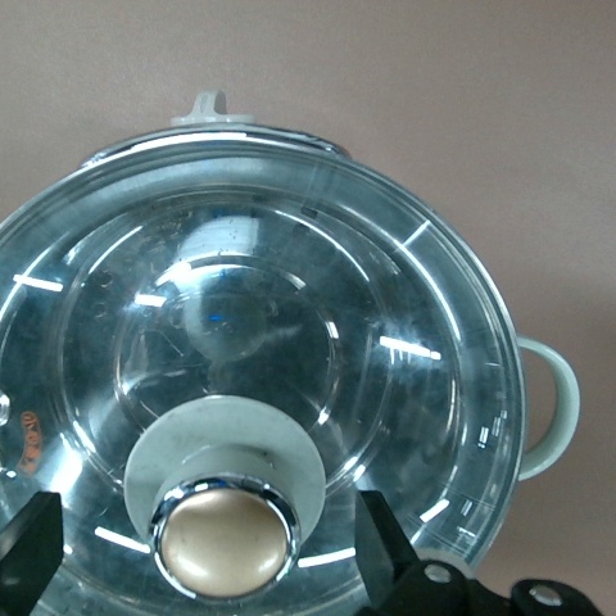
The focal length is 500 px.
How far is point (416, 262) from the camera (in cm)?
17.9
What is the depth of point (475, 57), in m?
0.30
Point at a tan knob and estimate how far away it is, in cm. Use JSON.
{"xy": [225, 542], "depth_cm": 13.8}
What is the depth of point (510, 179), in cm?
31.3
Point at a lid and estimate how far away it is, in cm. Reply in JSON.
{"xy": [218, 259], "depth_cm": 18.7}
